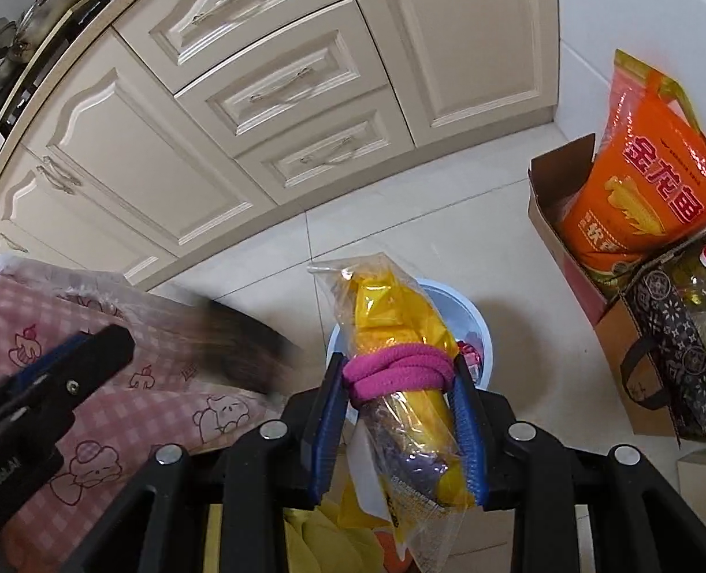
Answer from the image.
point (614, 46) observed depth (millimeters): 397
measured distance point (614, 46) to point (702, 327) (millimeters): 506
depth diff point (541, 59) - point (523, 484) (millimeters): 559
point (702, 327) camera range (millimeters): 313
nearest to cam (point (596, 36)|point (535, 261)): point (596, 36)
measured depth of point (290, 228) (millimeters): 1040
